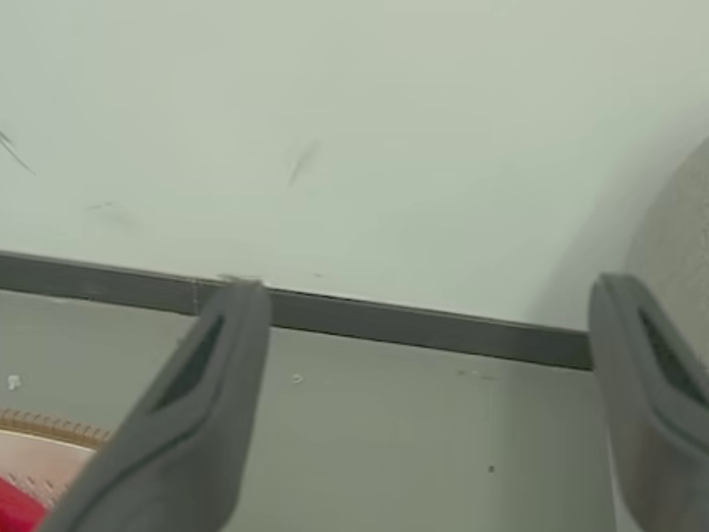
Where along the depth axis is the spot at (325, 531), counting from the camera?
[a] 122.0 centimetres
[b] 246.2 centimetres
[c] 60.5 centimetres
[c]
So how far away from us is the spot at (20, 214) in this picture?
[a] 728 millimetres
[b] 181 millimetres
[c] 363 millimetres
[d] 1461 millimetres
[a]
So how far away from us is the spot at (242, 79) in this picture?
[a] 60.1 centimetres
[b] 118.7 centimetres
[a]
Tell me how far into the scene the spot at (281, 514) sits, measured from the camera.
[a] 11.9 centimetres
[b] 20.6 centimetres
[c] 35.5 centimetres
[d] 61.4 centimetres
[d]
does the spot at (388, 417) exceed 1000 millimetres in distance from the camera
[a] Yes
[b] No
[b]
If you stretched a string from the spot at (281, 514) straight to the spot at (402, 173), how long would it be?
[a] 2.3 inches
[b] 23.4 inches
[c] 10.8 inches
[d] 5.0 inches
[c]
